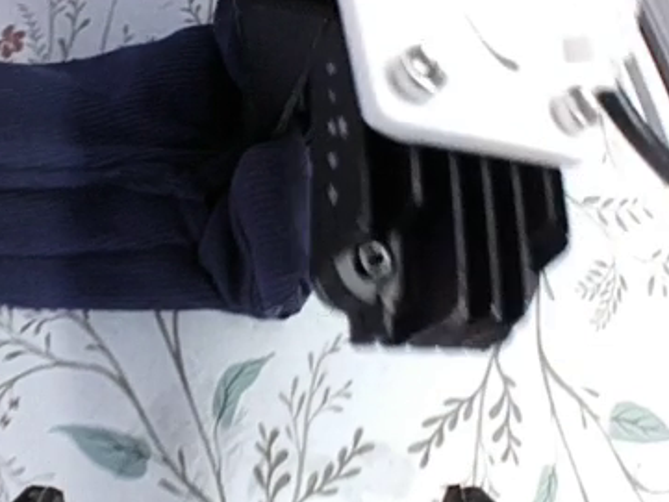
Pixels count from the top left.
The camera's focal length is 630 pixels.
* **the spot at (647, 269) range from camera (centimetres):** 21.4
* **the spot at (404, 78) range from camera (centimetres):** 7.3
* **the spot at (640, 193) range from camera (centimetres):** 22.1
